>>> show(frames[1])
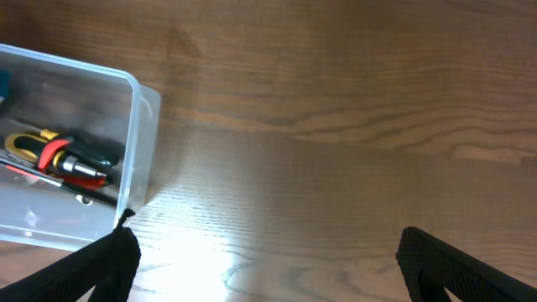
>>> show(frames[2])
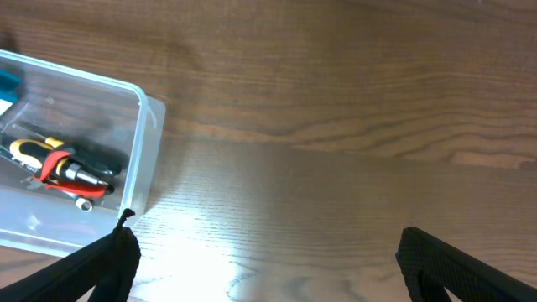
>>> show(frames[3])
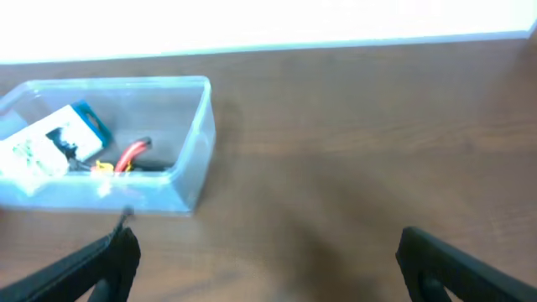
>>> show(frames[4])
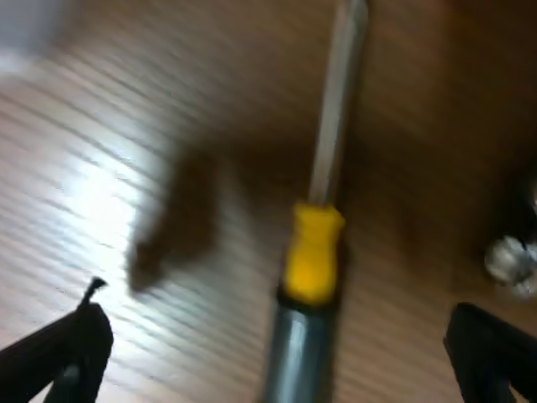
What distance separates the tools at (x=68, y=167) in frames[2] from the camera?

32.7 centimeters

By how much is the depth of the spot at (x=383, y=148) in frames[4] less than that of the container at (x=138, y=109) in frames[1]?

16.2 centimeters

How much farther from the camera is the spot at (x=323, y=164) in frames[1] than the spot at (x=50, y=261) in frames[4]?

26.3 centimeters

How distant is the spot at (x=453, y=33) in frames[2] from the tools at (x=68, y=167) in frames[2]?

52.1 centimeters

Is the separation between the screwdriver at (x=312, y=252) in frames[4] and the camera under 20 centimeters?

Yes

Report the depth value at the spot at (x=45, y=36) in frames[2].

34.7 centimeters

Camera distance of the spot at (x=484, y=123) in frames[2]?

37.1 centimeters

